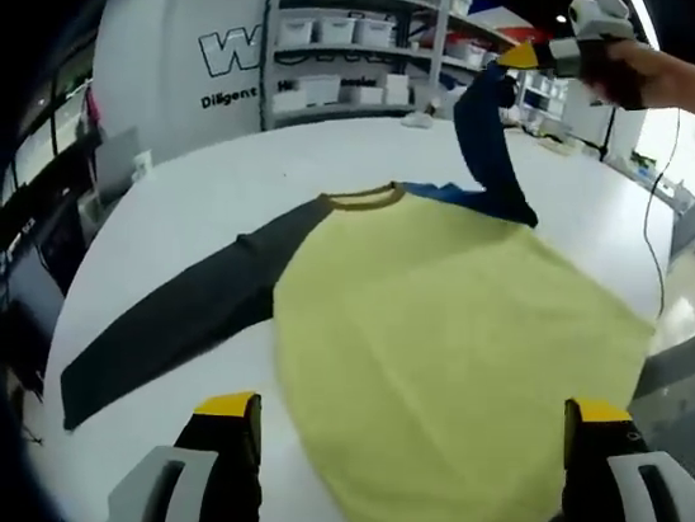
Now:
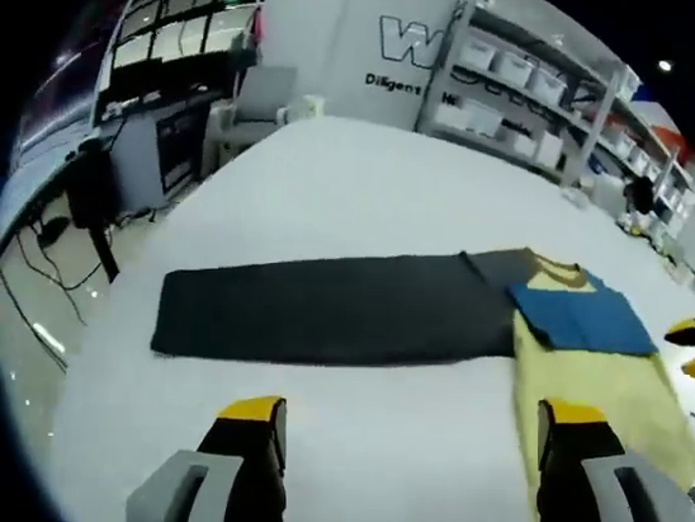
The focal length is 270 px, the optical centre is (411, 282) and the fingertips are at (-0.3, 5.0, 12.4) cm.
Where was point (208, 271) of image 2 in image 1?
[86, 349]
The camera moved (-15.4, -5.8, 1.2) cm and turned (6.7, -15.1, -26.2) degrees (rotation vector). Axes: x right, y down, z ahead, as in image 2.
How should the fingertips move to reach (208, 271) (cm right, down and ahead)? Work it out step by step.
Match in image 1: (86, 349)
Lens distortion: too large to triangulate
Estimated depth ≈ 19.4 cm
Right of the camera ≈ -18.4 cm
Down from the camera ≈ -1.0 cm
From the fingertips = (right, down, depth) − fingertips = (-18.4, -1.0, 19.4) − (-0.3, 5.0, 12.4) = (-18.1, -6.0, 7.0) cm
Between the fingers? no
